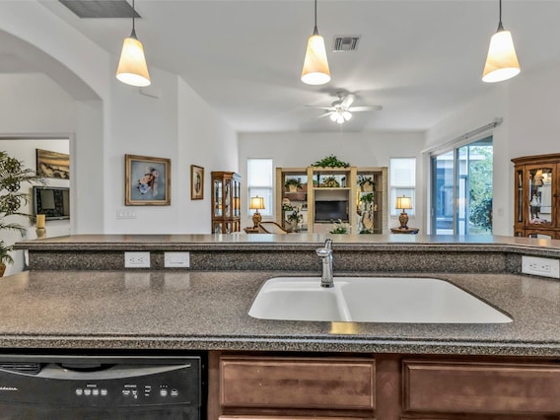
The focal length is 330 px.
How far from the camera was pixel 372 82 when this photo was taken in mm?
4261

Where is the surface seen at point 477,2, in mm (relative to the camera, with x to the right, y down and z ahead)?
(1567, -1644, 2557)

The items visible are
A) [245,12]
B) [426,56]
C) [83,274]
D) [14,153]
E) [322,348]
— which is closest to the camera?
[322,348]

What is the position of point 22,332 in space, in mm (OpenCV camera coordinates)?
(-707, 337, 922)

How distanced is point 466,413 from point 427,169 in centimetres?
691

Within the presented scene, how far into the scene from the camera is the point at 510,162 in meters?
4.20

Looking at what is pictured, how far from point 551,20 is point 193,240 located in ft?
11.6

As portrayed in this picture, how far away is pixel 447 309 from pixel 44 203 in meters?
6.62

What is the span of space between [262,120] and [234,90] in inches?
68.8

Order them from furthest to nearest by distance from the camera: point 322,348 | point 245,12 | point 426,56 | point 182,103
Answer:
point 182,103 → point 426,56 → point 245,12 → point 322,348

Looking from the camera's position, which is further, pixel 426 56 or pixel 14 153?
pixel 14 153

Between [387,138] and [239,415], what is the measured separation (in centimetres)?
723

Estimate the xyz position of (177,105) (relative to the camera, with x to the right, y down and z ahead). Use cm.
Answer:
(-125, -129, 408)

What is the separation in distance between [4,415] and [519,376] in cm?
138

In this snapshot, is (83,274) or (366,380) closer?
(366,380)

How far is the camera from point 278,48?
3.37 meters

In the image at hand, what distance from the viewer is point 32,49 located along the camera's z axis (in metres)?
2.81

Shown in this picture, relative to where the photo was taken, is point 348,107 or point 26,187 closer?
point 348,107

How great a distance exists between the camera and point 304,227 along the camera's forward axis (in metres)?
7.21

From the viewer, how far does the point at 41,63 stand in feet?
9.99

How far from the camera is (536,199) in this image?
375cm

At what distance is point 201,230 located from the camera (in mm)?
4968

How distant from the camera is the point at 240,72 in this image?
13.1 ft
